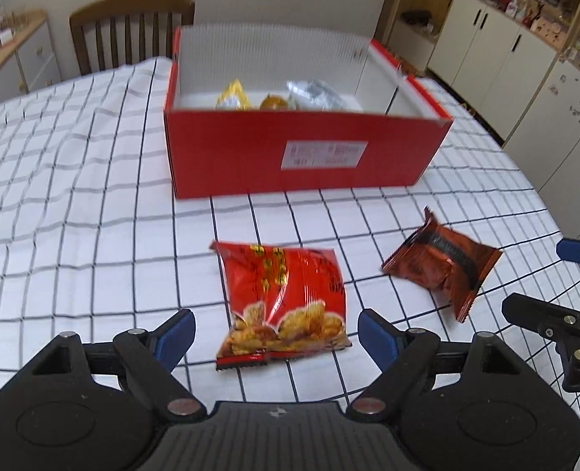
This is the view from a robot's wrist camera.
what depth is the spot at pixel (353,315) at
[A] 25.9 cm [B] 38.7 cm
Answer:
A
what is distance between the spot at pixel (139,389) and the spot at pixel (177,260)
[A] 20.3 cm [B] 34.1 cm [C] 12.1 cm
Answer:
A
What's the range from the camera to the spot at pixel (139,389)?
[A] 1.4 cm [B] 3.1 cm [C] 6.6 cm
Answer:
C
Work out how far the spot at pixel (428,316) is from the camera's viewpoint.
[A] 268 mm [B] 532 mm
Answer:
A
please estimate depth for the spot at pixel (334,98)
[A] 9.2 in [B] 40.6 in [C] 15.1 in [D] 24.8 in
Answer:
C
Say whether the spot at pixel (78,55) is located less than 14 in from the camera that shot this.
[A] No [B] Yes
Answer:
A
